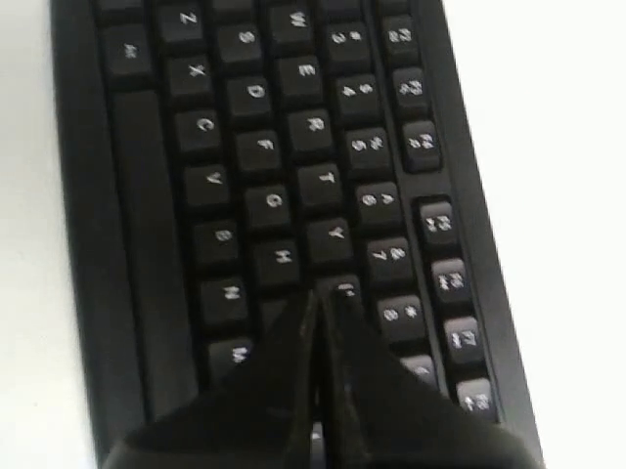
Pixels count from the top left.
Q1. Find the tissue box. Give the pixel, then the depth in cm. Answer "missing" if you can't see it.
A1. missing

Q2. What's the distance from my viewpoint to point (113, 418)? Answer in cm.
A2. roughly 15.4 centimeters

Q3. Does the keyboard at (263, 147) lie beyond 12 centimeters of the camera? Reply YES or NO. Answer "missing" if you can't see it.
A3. YES

